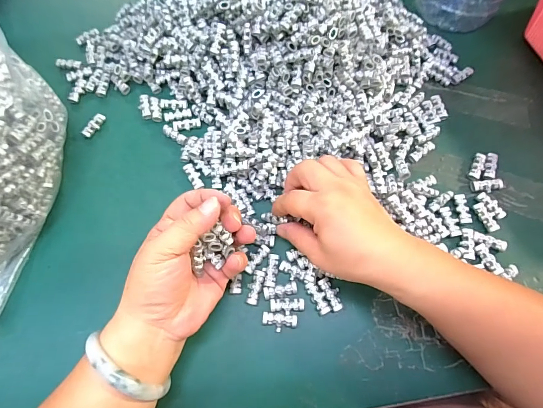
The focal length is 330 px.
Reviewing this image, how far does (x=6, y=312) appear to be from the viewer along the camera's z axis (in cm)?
28.2

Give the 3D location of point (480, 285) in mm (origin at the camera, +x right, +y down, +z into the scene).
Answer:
(148, 58, 238)

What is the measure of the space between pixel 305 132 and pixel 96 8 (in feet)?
1.151

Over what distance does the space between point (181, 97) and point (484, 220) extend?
1.128 ft

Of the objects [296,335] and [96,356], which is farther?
[296,335]

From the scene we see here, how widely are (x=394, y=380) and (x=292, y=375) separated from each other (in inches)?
3.32

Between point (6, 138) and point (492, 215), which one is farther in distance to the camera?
point (492, 215)

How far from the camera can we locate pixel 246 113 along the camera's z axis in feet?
1.141

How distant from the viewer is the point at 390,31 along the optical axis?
0.382 metres

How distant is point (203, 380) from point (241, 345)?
0.135 feet

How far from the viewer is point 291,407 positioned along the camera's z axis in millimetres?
266

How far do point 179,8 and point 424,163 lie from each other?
1.051 ft

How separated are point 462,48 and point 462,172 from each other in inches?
6.94

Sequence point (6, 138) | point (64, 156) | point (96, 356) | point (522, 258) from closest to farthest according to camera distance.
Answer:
point (96, 356) → point (6, 138) → point (522, 258) → point (64, 156)

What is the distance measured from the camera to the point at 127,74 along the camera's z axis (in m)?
0.381

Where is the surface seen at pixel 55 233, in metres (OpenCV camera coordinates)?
(-0.208, 0.028, 0.315)

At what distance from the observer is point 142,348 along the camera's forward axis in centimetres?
22.1

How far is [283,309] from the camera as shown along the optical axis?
0.289 meters

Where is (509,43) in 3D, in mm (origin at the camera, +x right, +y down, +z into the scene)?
(301, -203, 421)

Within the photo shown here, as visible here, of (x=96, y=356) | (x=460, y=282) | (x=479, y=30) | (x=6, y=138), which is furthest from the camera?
(x=479, y=30)

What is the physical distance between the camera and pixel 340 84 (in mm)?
351

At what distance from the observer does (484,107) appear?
0.384 meters

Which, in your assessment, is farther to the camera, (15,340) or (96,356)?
(15,340)
